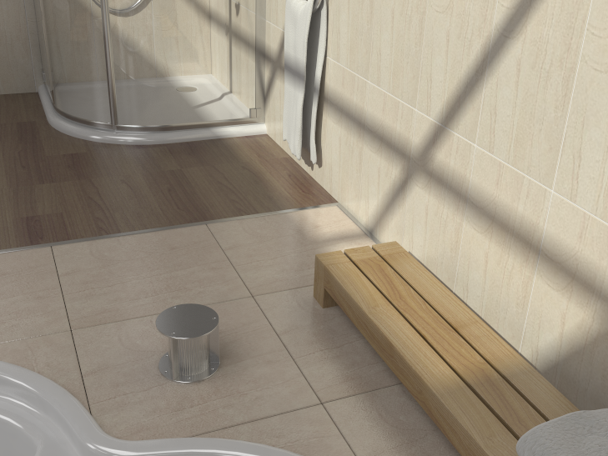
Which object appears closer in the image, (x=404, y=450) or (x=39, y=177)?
(x=404, y=450)

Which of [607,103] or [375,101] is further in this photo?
[375,101]

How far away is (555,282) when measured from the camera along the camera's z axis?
166 cm

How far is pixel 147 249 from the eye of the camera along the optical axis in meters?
2.37

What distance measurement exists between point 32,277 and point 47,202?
1.71 ft

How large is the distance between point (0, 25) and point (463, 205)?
8.70 ft

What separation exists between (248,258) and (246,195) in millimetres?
480

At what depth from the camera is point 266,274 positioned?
2251 millimetres

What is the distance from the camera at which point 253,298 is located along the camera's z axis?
214 centimetres

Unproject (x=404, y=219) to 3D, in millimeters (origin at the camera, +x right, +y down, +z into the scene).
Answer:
(311, -26, 2290)

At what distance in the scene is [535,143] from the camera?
1.66 metres

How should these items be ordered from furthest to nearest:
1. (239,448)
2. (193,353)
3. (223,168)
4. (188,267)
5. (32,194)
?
1. (223,168)
2. (32,194)
3. (188,267)
4. (193,353)
5. (239,448)

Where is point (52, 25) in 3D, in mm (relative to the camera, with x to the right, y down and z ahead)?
(-1055, -850, 3158)

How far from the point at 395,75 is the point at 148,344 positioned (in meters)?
1.05

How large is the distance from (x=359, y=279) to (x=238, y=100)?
156cm

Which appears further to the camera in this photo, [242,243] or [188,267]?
[242,243]

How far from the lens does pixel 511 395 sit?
156 cm

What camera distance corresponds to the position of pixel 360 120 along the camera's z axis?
97.4 inches

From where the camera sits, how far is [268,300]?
2.12 metres

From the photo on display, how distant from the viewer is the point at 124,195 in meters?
2.73

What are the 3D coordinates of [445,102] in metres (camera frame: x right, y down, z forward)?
(0.38, -0.34, 1.98)

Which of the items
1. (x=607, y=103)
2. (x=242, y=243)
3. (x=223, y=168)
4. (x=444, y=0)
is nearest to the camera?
(x=607, y=103)

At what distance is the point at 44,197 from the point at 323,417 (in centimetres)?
149
